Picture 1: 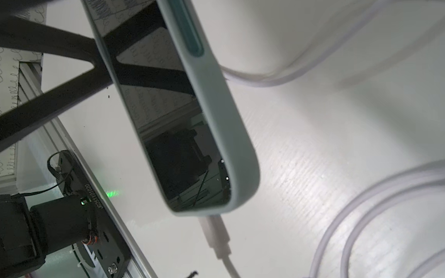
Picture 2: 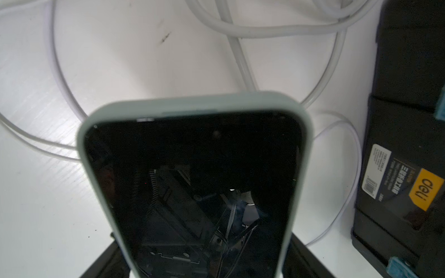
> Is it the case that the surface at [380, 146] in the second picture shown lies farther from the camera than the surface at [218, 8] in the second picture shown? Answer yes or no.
yes
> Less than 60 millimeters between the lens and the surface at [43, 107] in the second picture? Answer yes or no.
no
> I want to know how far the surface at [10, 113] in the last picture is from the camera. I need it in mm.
115
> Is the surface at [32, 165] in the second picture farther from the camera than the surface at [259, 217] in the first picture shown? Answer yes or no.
no
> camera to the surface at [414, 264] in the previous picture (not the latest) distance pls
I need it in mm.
138
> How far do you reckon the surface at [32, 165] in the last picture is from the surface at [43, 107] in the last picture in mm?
45
